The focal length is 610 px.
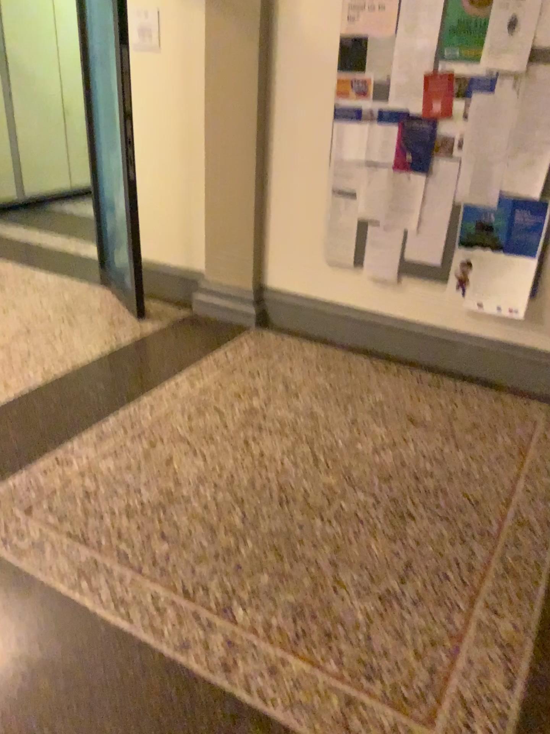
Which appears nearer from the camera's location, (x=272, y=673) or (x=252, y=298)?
(x=272, y=673)

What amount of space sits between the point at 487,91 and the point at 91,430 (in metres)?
2.43

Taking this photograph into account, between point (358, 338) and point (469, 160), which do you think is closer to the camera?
point (469, 160)

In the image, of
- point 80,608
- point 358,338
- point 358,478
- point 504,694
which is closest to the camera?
point 504,694

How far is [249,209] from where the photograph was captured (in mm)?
3691

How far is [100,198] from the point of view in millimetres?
4398

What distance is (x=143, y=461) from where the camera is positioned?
2.63 meters

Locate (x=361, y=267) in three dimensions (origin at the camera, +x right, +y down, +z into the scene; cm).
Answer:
(50, -53, 352)

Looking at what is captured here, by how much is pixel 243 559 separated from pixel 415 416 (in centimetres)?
132

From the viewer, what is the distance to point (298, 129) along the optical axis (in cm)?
344

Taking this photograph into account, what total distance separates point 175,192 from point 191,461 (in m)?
2.08

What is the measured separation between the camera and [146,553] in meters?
2.13

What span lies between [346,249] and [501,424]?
50.9 inches

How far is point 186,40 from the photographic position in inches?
141

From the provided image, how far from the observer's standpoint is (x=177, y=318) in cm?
414

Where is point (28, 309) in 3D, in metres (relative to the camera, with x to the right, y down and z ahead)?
(-1.69, -0.34, 4.20)

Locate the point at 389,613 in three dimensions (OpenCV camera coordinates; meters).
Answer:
(0.37, 0.81, 1.93)

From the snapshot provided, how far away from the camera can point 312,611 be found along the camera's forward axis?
1933mm

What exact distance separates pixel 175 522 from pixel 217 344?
1.64 metres

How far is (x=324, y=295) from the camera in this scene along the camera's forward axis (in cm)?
370

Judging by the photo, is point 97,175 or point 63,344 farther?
point 97,175

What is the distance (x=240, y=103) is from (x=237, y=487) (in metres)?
2.20

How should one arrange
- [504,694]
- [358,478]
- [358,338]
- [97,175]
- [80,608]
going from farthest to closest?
[97,175]
[358,338]
[358,478]
[80,608]
[504,694]
